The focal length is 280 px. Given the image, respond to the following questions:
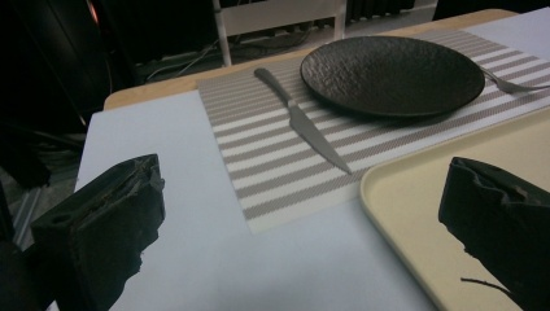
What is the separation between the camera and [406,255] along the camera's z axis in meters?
0.176

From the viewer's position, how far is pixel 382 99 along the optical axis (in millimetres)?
315

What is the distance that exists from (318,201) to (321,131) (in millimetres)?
92

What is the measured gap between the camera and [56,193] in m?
1.104

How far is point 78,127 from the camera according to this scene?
1.189 metres

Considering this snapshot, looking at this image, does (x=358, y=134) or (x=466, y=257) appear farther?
(x=358, y=134)

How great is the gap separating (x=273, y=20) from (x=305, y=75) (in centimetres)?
150.3

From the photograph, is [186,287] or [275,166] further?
[275,166]

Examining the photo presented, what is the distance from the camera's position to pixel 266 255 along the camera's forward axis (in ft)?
0.645

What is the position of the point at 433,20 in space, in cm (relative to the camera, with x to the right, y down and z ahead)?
(80.3, -68.9, 141.4)

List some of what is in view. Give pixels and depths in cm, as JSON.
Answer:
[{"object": "striped placemat", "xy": [279, 156], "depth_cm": 27.1}, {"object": "dark round plate", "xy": [392, 73], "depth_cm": 36.2}, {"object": "knife", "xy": [301, 123], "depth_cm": 30.5}, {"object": "bare cream tray", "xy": [417, 220], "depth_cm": 20.4}]

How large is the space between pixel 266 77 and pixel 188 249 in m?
0.259

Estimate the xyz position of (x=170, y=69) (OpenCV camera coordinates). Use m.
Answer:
(-0.722, -0.601, 1.940)

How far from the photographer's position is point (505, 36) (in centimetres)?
44.2

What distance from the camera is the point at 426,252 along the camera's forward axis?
18.6cm

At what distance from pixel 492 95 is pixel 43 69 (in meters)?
1.315

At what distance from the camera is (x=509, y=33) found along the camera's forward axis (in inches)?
17.79

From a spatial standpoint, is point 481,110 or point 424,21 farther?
point 424,21
